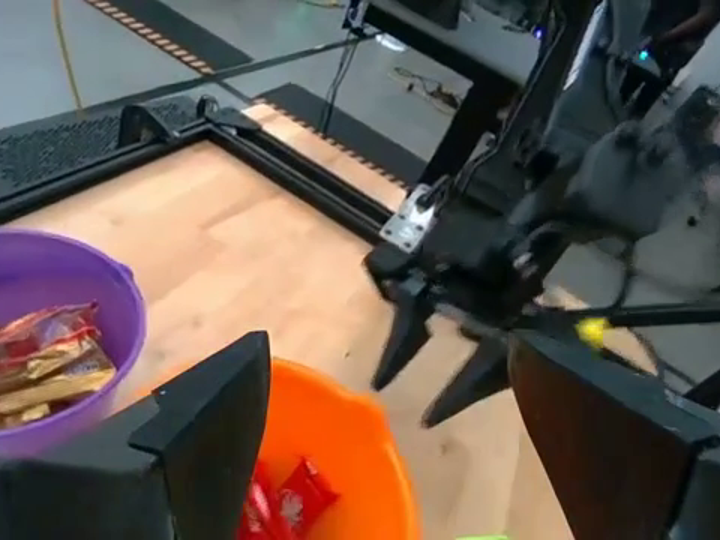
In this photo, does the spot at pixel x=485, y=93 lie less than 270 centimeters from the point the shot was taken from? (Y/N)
Y
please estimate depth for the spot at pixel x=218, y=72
The spot at pixel x=218, y=72 sits about 273.5 centimeters away.
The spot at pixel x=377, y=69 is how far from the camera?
Roughly 375.5 centimeters from the viewpoint.
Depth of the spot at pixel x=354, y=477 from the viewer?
I'd estimate 29.9 centimeters.
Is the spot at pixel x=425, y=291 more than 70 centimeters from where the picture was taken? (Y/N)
N
